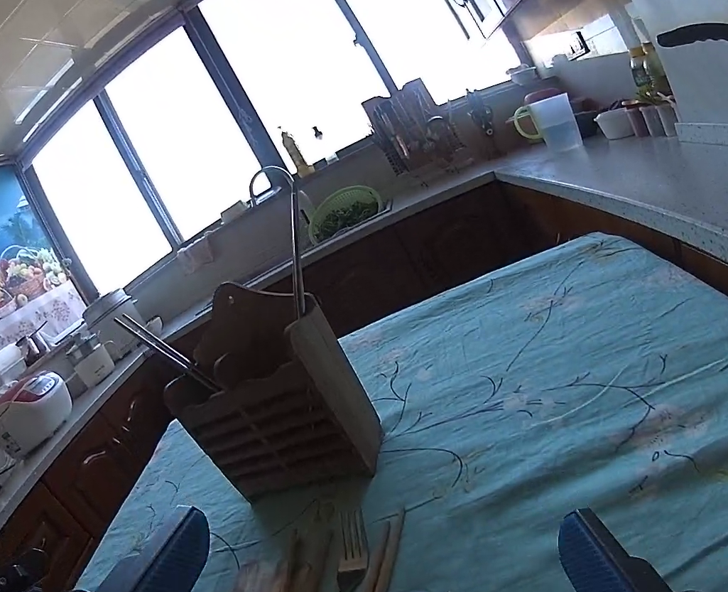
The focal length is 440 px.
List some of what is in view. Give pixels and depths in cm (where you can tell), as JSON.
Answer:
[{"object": "fork", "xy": [352, 549], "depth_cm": 25.1}, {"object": "tall metal handle", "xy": [296, 249]}, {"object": "tabletop", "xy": [656, 353], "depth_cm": 27.6}, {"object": "wooden utensil holder", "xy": [287, 417], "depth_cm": 31.2}]

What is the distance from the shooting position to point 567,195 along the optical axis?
68.3 centimetres

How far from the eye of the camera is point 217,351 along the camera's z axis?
14.58 inches

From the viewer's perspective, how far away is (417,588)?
0.200m

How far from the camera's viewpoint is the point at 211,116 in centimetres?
203.5

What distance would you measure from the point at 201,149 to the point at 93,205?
72.7 cm

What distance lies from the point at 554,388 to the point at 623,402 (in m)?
0.060

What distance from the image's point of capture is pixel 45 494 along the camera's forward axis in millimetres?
846

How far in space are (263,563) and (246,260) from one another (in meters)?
1.792

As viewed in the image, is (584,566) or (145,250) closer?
(584,566)

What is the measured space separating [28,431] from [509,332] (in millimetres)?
1375

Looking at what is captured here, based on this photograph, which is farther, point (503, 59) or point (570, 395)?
point (503, 59)

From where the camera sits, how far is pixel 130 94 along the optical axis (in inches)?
77.54

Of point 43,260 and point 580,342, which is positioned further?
point 43,260

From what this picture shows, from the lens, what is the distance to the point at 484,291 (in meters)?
0.530

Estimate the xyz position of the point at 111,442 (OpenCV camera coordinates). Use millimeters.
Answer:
(-811, 423, 1168)

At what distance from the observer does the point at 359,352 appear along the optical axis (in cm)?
54.4

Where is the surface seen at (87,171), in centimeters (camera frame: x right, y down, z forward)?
(-155.3, -78.9, 207.5)
